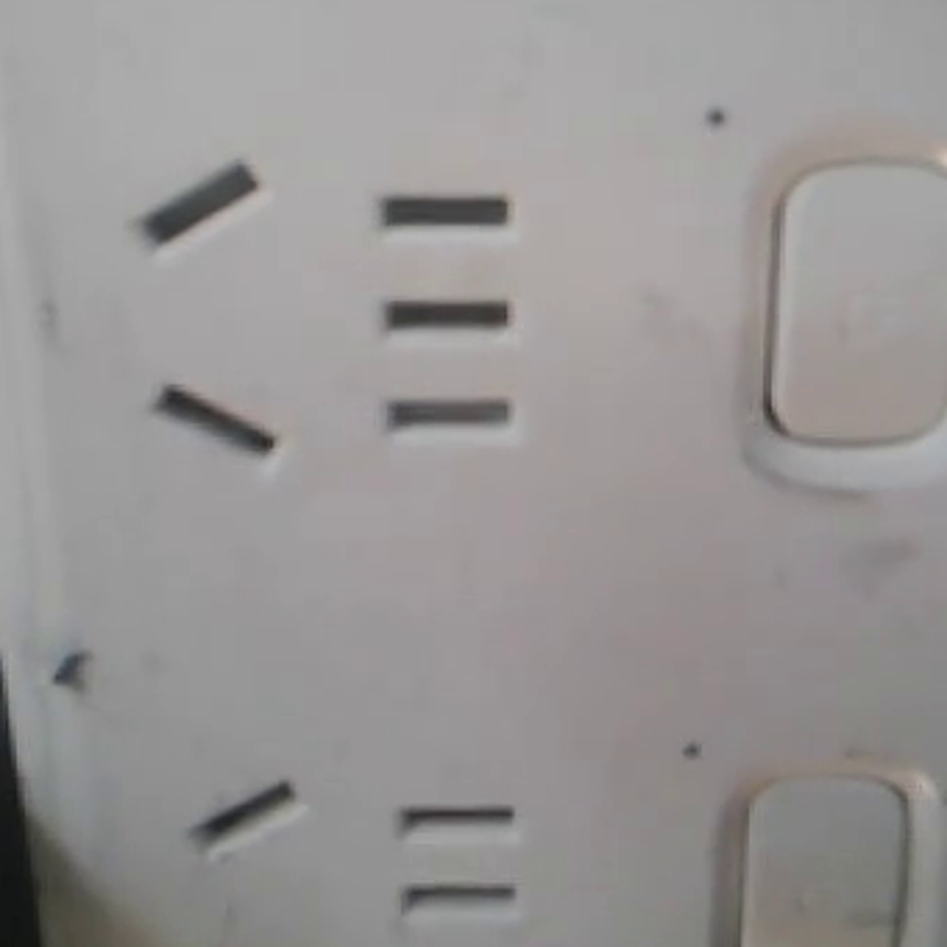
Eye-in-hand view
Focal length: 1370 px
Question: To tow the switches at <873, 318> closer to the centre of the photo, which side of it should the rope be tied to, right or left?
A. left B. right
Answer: A. left

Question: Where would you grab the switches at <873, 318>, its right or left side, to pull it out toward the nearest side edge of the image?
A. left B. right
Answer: B. right

